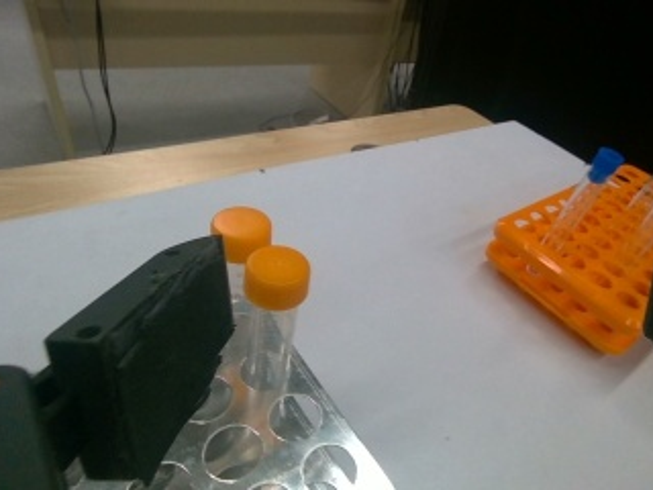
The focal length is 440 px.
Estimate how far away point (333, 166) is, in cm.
44.3
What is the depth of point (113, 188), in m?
0.379
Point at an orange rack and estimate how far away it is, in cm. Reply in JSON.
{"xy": [590, 290], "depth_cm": 29.6}
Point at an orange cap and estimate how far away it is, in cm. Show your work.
Pixel: (278, 266)
Edge pixels: (245, 277), (309, 277)
Size in pixels = 309 − 245 = 64 px
Actual size ≈ 1.9 cm
Depth = focal length × actual size ÷ size in pixels = 440 × 1.9 ÷ 64 = 13.1 cm
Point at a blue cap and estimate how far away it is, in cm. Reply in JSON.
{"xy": [609, 158], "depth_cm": 28.1}
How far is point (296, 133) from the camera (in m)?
0.524
